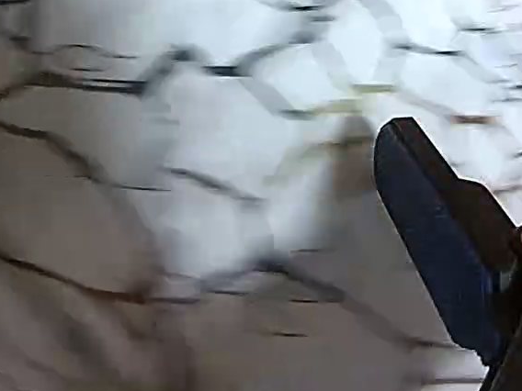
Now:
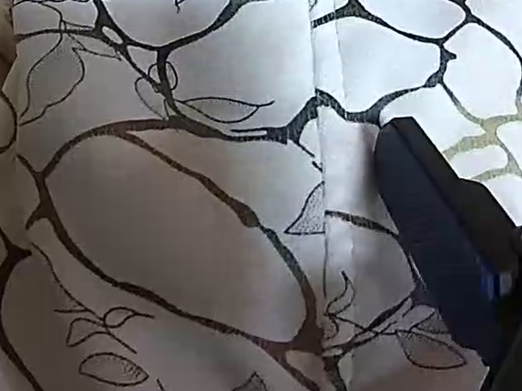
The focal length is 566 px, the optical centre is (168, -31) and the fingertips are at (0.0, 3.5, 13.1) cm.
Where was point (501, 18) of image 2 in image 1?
out of view
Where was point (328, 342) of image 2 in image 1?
[154, 296]
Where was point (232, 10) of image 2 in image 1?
out of view
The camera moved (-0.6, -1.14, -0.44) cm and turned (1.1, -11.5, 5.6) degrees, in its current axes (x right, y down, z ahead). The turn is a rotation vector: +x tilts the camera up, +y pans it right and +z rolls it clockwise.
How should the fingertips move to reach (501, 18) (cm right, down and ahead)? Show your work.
In image 1: out of view, so can't triangulate
Depth ≈ 14.2 cm
Right of the camera ≈ 9.6 cm
Down from the camera ≈ 1.4 cm
Offset = (right, down, depth) - fingertips = (9.6, 1.4, 14.2) - (0.0, 3.5, 13.1) = (9.6, -2.1, 1.1) cm
Between the fingers? no
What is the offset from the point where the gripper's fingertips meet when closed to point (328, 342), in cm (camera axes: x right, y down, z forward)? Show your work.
In image 1: (154, 296)
Lens distortion: too large to triangulate
Depth ≈ 8.9 cm
Right of the camera ≈ 3.1 cm
Down from the camera ≈ 7.2 cm
Offset = (right, down, depth) - fingertips = (3.1, 7.2, 8.9) - (0.0, 3.5, 13.1) = (3.1, 3.7, -4.2) cm
Between the fingers? no
